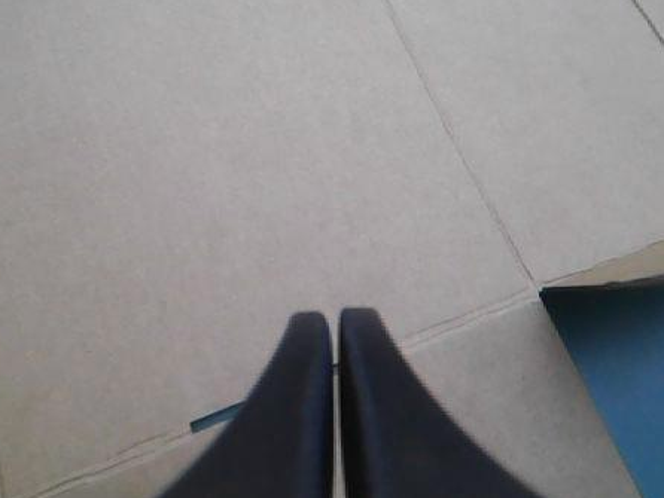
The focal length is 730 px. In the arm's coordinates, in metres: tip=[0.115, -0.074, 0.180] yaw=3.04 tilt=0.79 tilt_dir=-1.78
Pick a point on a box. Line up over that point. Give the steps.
Box: at (230, 76)
Going straight down, the gripper lands at: (295, 432)
Error right in the picture ≈ -0.023 m
Error up in the picture ≈ 0.125 m
Picture right, in the arm's axes = (cos(yaw), sin(yaw)) = (cos(3.04), sin(3.04)) = (-0.995, 0.101)
Picture up, in the arm's axes = (-sin(yaw), cos(yaw)) = (-0.101, -0.995)
Move = error right × picture right + error up × picture up = -0.023 × (-0.995, 0.101) + 0.125 × (-0.101, -0.995) = (0.010, -0.127) m
Goal = tip + move = (0.115, -0.074) + (0.010, -0.127) = (0.125, -0.201) m
Distance to move = √(0.010² + (-0.127)²) = 0.127 m
Lined up before moving (within 0.02 m)? 0.127 ≥ 0.02, so no
